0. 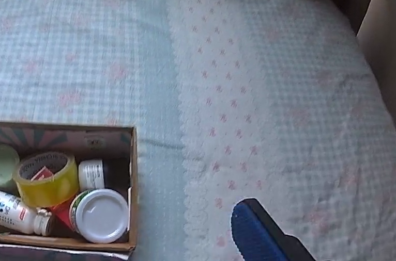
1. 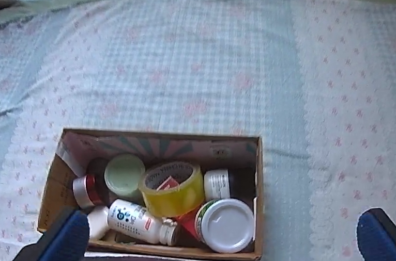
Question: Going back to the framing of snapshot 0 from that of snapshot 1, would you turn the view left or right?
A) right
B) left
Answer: A)

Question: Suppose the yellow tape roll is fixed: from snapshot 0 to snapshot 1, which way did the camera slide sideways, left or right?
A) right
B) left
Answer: B)

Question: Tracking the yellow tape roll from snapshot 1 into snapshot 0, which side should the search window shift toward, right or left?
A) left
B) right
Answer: A)

